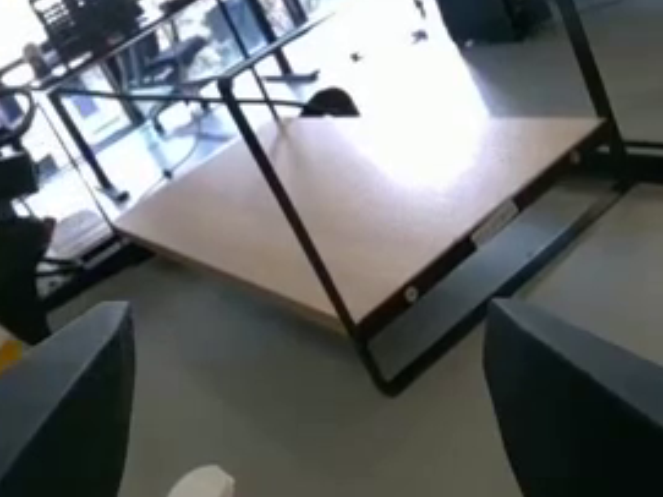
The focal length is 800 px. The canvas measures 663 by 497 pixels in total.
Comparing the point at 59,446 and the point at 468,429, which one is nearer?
the point at 59,446

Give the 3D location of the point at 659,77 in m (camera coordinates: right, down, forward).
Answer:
(1.011, -0.535, 2.550)

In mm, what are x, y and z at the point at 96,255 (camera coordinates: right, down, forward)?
(-238, 7, 786)

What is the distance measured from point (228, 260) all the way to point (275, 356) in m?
0.09

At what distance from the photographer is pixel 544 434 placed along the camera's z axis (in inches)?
3.72

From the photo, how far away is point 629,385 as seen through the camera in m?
0.08

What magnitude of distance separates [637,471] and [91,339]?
0.189 ft

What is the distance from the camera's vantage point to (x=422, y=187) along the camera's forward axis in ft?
1.65

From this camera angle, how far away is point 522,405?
3.93 inches

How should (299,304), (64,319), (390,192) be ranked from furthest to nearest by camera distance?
(64,319) → (390,192) → (299,304)

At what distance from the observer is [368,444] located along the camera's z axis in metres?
0.39

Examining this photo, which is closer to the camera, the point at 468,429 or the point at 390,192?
the point at 468,429

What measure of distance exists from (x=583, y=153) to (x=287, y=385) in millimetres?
215

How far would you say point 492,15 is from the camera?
314.1 centimetres

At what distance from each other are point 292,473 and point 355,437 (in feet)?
0.12

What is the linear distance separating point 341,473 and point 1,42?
3.16 m

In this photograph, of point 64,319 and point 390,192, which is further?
point 64,319

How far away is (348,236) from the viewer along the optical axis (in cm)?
49.3

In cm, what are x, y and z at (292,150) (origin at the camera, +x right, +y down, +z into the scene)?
(-3.6, -8.6, 69.9)

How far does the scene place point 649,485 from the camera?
0.08m

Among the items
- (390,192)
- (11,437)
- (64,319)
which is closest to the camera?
(11,437)

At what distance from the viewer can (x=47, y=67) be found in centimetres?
313.2

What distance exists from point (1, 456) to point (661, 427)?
0.06 meters
